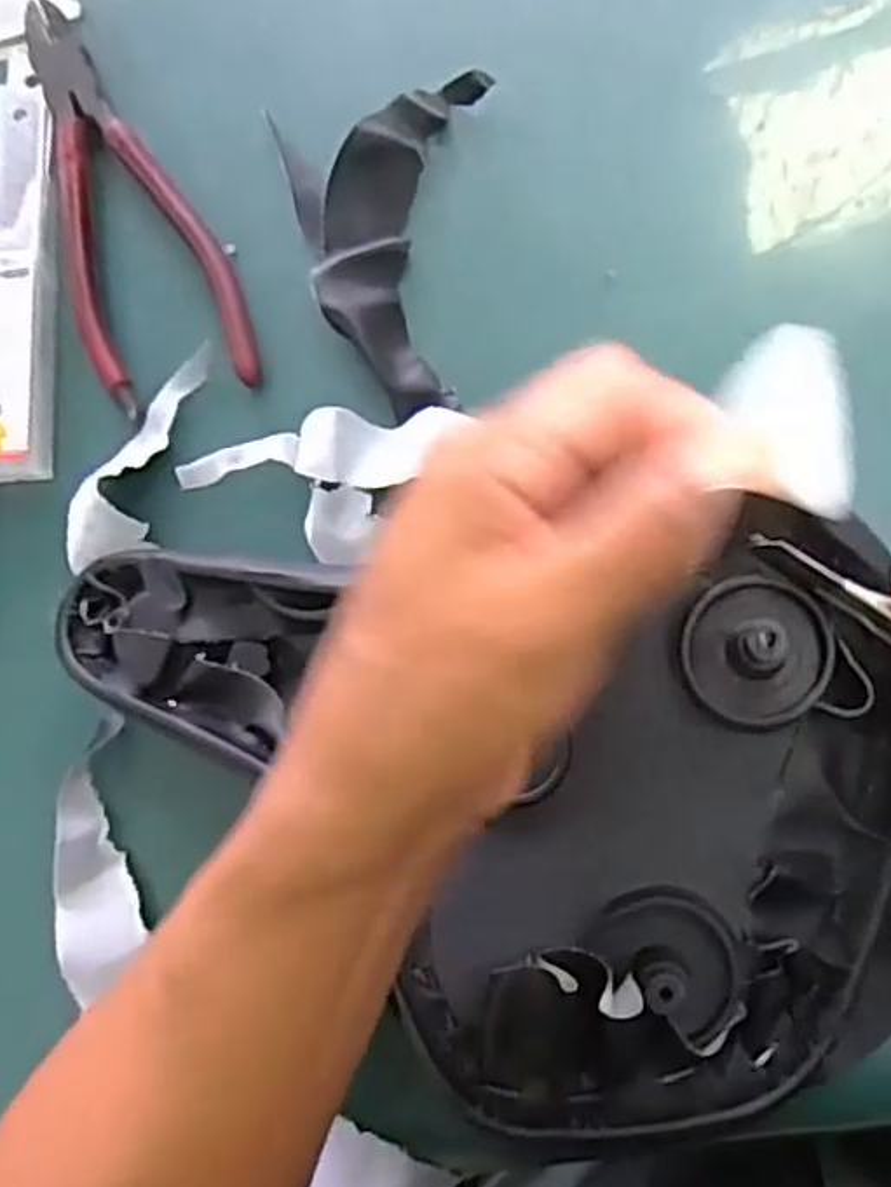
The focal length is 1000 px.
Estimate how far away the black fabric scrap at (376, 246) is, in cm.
33.4
